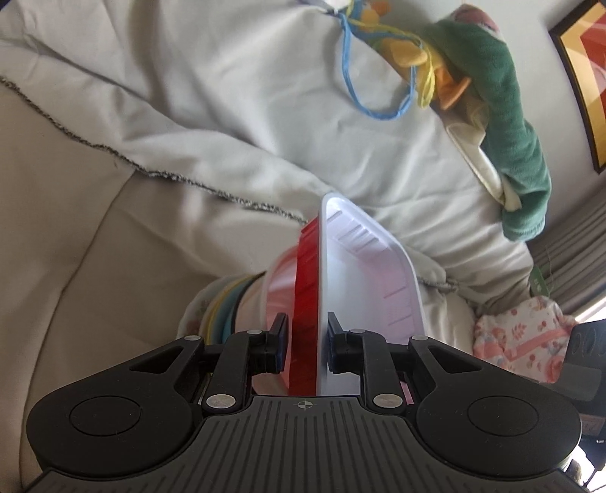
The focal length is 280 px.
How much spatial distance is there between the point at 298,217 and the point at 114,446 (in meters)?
0.41

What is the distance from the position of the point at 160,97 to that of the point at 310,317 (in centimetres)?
42.2

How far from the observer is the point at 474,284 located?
78.1cm

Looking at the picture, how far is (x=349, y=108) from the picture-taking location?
419 mm

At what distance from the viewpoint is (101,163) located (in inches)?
10.79

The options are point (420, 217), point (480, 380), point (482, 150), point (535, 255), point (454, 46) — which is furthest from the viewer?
point (535, 255)

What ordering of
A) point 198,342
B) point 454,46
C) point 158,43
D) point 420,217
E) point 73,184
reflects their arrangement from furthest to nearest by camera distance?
point 420,217, point 454,46, point 158,43, point 73,184, point 198,342

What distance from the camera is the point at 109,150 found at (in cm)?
28.6

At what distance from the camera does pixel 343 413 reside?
0.06m

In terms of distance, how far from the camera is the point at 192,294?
0.892 ft

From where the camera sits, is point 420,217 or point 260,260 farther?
point 420,217

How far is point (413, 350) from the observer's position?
8.4 cm

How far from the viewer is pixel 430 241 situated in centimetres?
64.9

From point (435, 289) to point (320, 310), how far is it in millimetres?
592

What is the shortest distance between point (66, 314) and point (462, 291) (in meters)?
0.92

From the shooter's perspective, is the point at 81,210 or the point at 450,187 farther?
the point at 450,187

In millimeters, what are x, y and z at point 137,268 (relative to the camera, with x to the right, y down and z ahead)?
(-172, 18, 255)

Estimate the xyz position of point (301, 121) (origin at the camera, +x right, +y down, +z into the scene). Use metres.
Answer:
(-0.006, -0.212, 0.430)

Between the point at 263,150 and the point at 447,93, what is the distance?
34.6 cm

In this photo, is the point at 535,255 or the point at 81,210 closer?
the point at 81,210

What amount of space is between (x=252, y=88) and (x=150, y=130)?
6.48 inches

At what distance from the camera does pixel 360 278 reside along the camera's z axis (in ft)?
0.73

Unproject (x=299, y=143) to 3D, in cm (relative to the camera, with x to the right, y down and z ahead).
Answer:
(-1.0, -18.2, 45.7)
